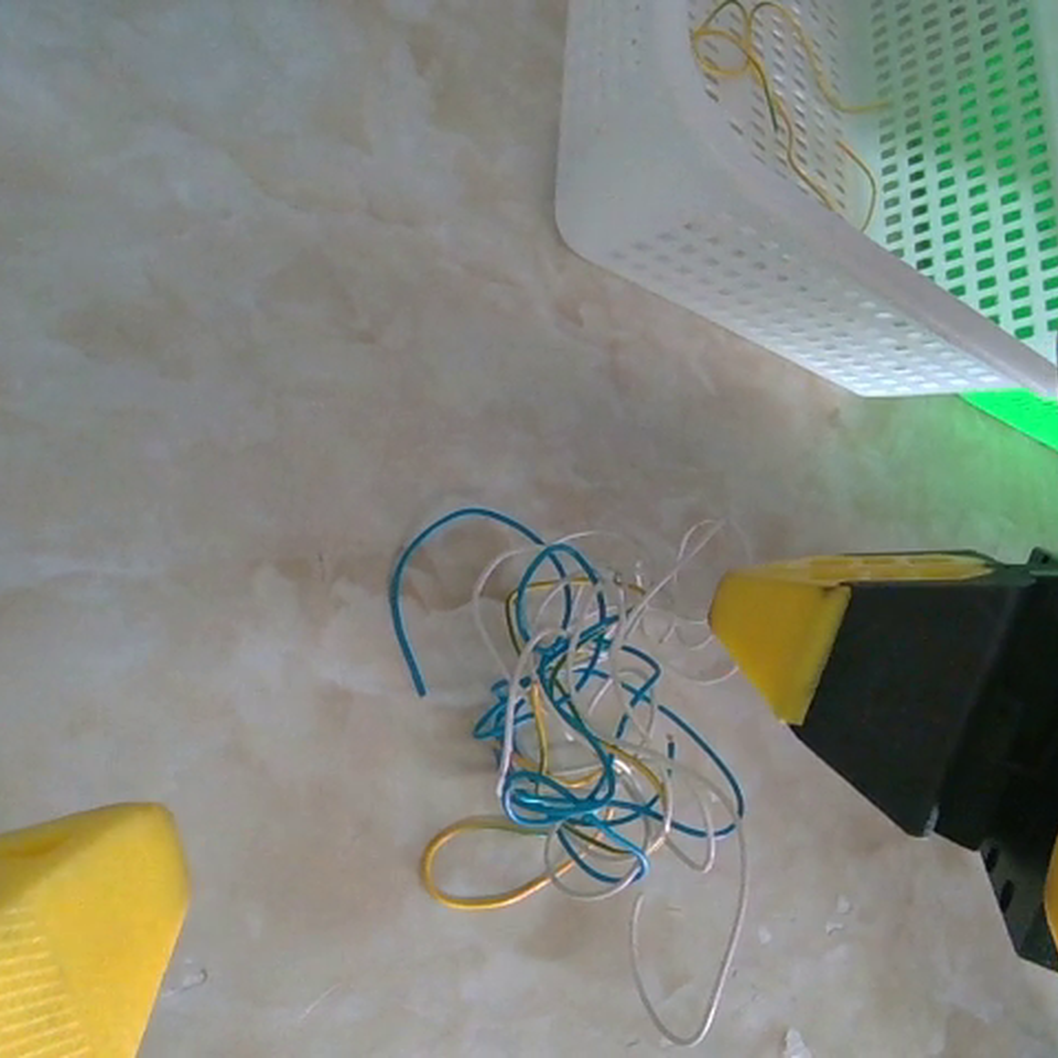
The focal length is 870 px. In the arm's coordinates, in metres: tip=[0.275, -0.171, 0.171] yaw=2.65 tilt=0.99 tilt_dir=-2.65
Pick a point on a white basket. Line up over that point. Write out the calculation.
White basket: pixel (679, 197)
Where the gripper would land: (193, 830)
Gap right in the picture ≈ 0.090 m
Gap up in the picture ≈ 0.182 m
Picture right, in the arm's axes = (cos(yaw), sin(yaw)) = (cos(2.65), sin(2.65)) = (-0.882, 0.472)
Picture up, in the arm's axes = (-sin(yaw), cos(yaw)) = (-0.472, -0.882)
Move = gap right × picture right + gap up × picture up = 0.090 × (-0.882, 0.472) + 0.182 × (-0.472, -0.882) = (-0.165, -0.118) m
Target = tip + move = (0.275, -0.171) + (-0.165, -0.118) = (0.110, -0.289) m
Distance to move = √((-0.165)² + (-0.118)²) = 0.203 m
Lined up before moving (within 0.02 m)? 0.203 ≥ 0.02, so no
